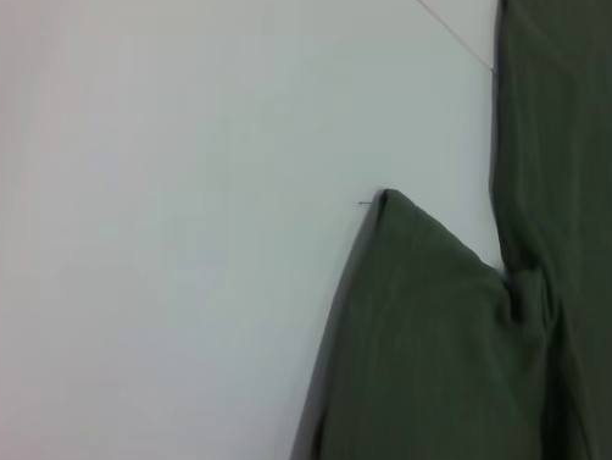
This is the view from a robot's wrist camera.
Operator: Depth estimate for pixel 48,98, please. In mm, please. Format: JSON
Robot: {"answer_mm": 193}
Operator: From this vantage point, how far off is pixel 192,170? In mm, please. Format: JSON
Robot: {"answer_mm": 218}
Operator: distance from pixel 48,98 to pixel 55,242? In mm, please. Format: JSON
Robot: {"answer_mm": 41}
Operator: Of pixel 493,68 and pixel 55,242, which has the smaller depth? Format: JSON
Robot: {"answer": "pixel 55,242"}
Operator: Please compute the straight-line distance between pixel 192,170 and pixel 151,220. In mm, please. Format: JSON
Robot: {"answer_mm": 24}
